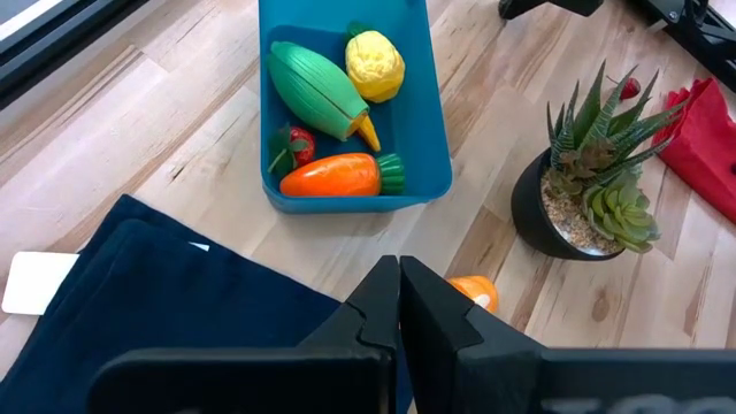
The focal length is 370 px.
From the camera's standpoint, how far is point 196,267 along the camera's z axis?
9.67 inches

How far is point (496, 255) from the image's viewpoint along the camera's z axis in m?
0.330

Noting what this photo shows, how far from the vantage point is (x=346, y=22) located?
322 millimetres

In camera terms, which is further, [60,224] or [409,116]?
[409,116]

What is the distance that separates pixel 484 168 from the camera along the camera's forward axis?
34.9 cm

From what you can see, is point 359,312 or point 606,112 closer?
point 359,312

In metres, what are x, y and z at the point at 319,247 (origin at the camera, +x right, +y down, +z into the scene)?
(-0.039, 0.028, 0.282)

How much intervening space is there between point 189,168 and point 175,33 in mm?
112

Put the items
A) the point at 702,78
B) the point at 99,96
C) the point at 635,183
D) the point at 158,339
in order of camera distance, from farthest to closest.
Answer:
the point at 702,78 → the point at 635,183 → the point at 99,96 → the point at 158,339

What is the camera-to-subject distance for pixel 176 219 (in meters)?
0.256

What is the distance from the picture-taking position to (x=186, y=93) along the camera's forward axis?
27.9cm

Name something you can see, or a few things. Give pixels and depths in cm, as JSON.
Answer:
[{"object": "small red strawberry", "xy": [300, 146], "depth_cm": 26.0}]

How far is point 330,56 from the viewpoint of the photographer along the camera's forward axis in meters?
0.325

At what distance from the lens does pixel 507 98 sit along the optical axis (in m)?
0.380

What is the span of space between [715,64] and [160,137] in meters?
0.678

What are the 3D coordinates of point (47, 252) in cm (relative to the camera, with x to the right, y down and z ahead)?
(-20.0, 2.6, 22.8)

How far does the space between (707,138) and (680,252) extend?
15.1 cm

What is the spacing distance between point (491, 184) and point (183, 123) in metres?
0.264
